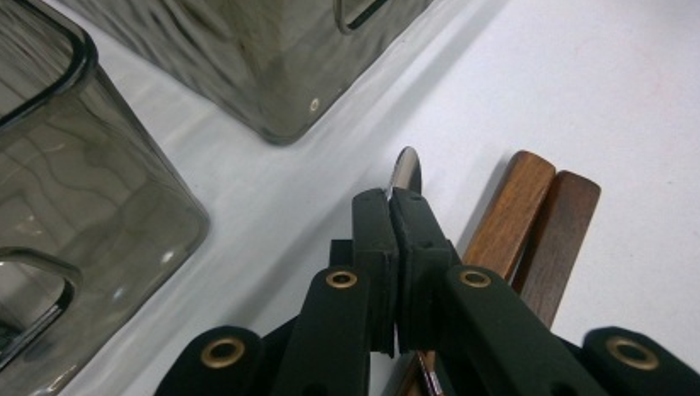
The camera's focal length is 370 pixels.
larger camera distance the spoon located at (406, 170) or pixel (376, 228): The spoon located at (406, 170).
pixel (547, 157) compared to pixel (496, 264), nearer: Pixel (496, 264).
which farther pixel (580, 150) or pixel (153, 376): Pixel (580, 150).
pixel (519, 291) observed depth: 12 centimetres.
